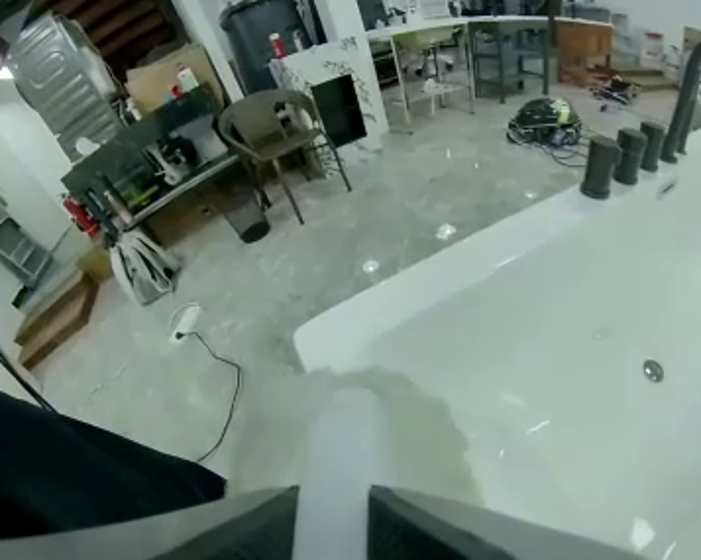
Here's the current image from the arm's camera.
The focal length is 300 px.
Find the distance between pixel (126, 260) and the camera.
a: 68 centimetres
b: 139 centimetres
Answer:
b
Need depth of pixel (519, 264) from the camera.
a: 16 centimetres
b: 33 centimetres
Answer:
b
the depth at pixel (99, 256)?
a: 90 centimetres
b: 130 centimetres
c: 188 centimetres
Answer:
c
